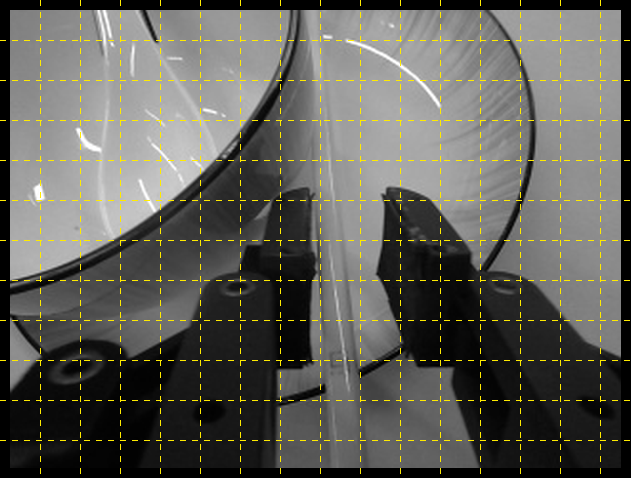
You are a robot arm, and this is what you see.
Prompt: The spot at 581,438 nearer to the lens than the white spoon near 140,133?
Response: Yes

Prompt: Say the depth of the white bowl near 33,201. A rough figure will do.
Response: 132 millimetres

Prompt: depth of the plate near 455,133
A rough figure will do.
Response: 138 millimetres

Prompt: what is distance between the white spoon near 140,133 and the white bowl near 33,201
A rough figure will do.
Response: 40 millimetres

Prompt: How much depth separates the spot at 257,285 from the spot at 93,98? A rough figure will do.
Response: 67 millimetres

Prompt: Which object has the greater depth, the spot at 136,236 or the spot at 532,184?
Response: The spot at 532,184

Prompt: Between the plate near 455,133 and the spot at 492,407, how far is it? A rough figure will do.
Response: 98 millimetres

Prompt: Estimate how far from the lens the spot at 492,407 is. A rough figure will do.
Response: 65 millimetres

